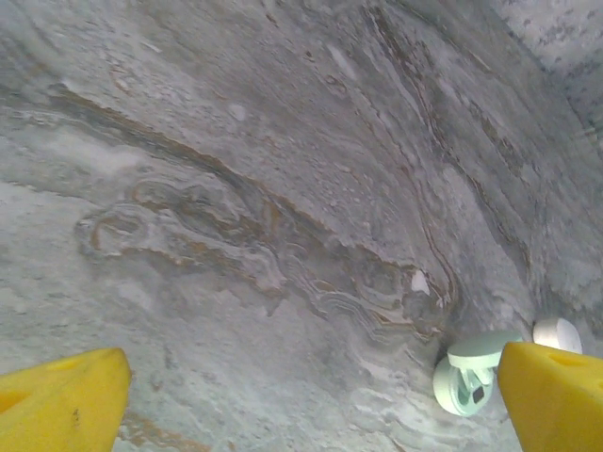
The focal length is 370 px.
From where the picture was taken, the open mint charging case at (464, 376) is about 26.0 centimeters away.
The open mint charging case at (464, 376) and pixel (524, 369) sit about 20.2 centimeters from each other.
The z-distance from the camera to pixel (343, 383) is 21.6 centimeters.
